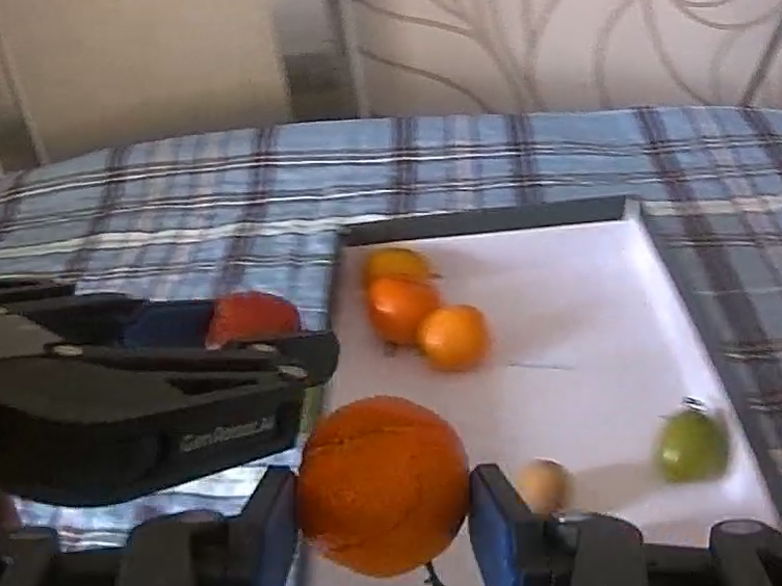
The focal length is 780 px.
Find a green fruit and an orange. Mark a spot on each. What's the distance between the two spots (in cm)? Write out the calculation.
Green fruit: at (692, 451), depth ≈ 28.8 cm
Orange: at (386, 474), depth ≈ 13.1 cm
Difference across the image ≈ 12.8 cm
Depth difference = 28.8 - 13.1 = 15.7 cm
Total distance = sqrt(difference across the image^2 + depth difference^2) = sqrt(12.8^2 + 15.7^2) = 20.3 cm
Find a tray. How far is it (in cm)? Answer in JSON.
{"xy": [600, 347], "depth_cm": 37.7}
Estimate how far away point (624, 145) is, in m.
0.54
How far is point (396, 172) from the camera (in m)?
0.55
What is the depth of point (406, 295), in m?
0.39
